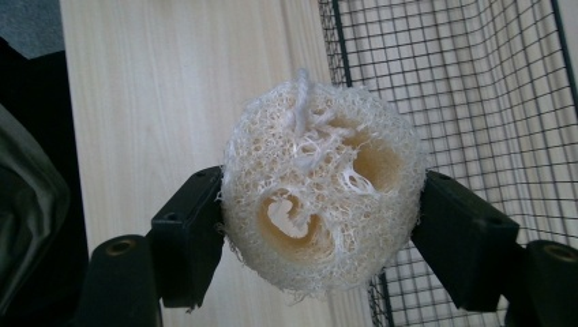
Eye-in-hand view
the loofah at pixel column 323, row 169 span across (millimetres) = 49
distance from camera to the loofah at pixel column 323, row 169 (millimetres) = 67
